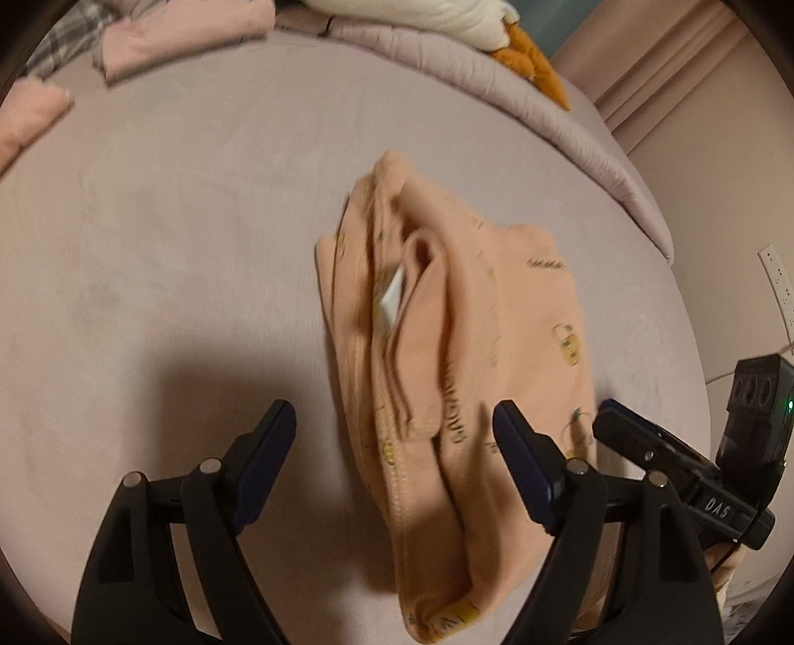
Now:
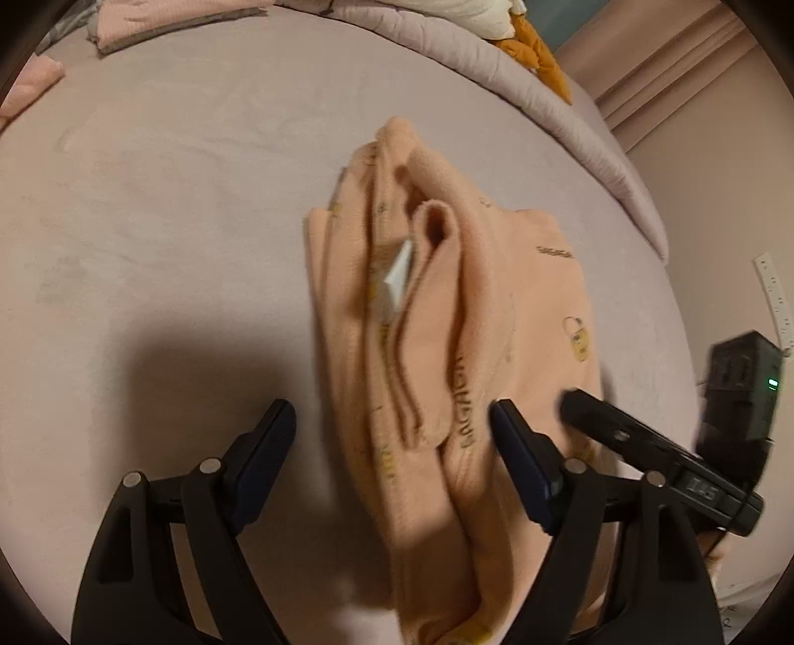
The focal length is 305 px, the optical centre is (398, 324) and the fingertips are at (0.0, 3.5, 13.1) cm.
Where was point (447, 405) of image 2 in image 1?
[437, 403]
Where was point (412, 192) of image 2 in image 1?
[406, 221]
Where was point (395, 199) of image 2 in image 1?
[392, 227]
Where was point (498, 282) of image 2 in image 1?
[478, 297]
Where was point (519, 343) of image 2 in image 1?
[507, 350]
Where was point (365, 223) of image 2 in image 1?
[367, 249]
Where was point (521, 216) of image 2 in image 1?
[512, 232]
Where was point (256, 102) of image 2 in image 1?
[262, 134]
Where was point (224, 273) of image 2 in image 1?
[245, 297]
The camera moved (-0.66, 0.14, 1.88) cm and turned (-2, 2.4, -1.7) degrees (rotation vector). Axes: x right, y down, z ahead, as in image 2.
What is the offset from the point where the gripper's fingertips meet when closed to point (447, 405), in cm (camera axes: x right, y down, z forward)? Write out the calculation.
Same point in image 1: (437, 403)
Lens distortion: small
Corrected for the turn = (437, 403) rotated by (2, -2.4, 1.7) degrees = (422, 392)
Shift in x = 422 − 447 = -25 px
Pixels from centre = 422 − 398 = 24 px
Depth = (focal length × move right − pixels from centre × move ahead) / shift = (305 × (-0.66) − 24 × 1.88) / (-25) = (-201.3 − 45.12) / (-25) = -246.42 / (-25) = 9.9 cm
Right of the camera = (x − centre x) × depth / focal length = (447 − 398) × 9.9 / 305 = 1.6 cm
Down from the camera = (y − centre y) × depth / focal length = (405 − 324) × 9.9 / 305 = 2.6 cm
From the fingertips = (right, down, depth) − fingertips = (1.6, 2.6, 9.9) − (0.0, 3.5, 13.1) = (1.6, -0.9, -3.2) cm
Would the fingertips close on that exact spot? maybe
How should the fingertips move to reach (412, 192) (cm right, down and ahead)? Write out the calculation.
Same point in image 1: (406, 221)
Lens distortion: too large to triangulate
Depth by eye ≈ 13.2 cm
Right of the camera ≈ 0.6 cm
Down from the camera ≈ -6.1 cm
From the fingertips = (right, down, depth) − fingertips = (0.6, -6.1, 13.2) − (0.0, 3.5, 13.1) = (0.6, -9.6, 0.1) cm
Would the fingertips close on that exact spot? no
